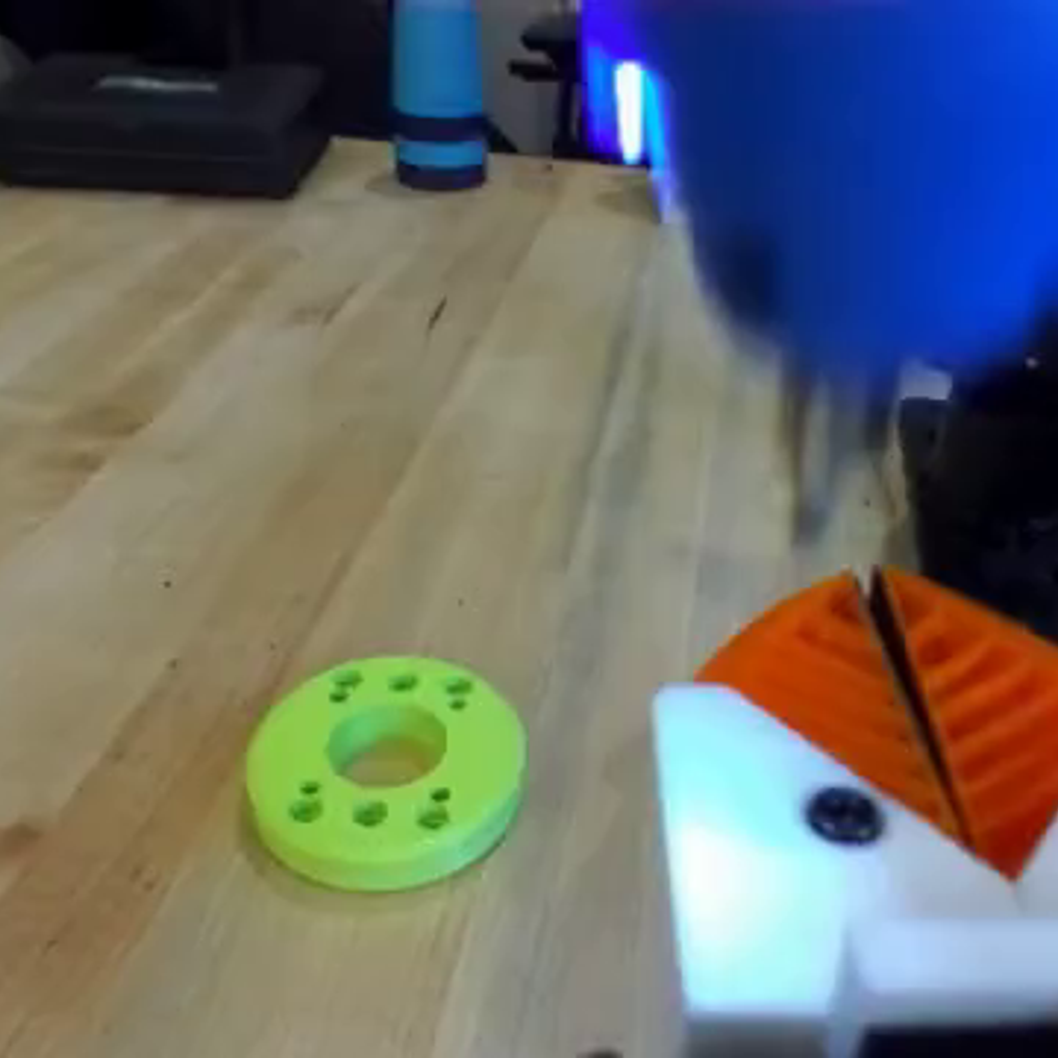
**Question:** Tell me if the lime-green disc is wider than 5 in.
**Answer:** no

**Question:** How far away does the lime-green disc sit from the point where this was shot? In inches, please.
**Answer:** 12.4 in

